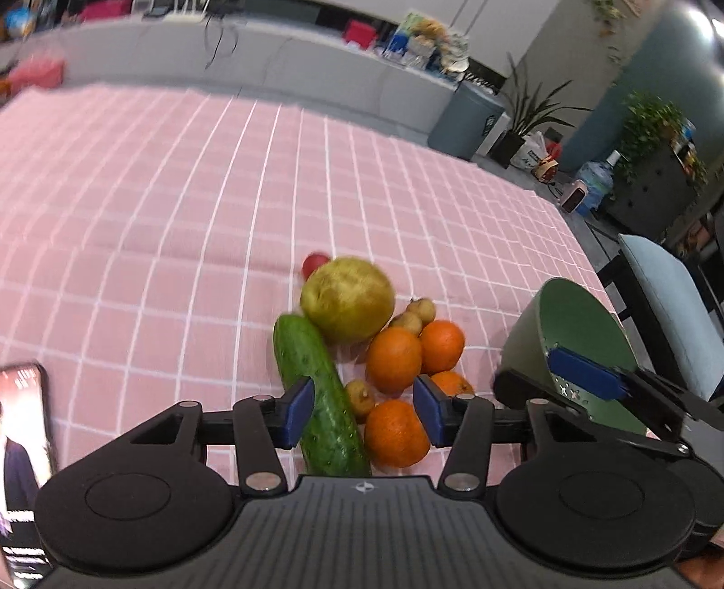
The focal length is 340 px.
Q: Point to the pomelo, then give the depth in cm.
A: (x=347, y=298), 21 centimetres
Q: From the camera, how far is the surface at (x=350, y=268) (cm)? No need to be exact.
A: about 22 centimetres
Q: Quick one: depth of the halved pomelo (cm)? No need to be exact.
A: no halved pomelo visible
